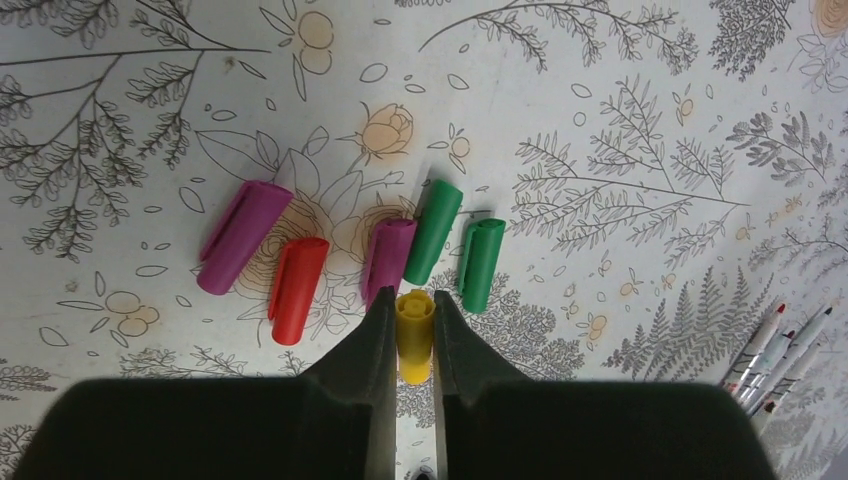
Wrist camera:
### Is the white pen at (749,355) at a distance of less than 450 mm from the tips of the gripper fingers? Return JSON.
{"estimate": true}

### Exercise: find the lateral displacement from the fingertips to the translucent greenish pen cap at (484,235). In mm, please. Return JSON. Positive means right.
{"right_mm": 25}

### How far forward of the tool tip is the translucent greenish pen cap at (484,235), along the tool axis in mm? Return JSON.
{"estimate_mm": 33}

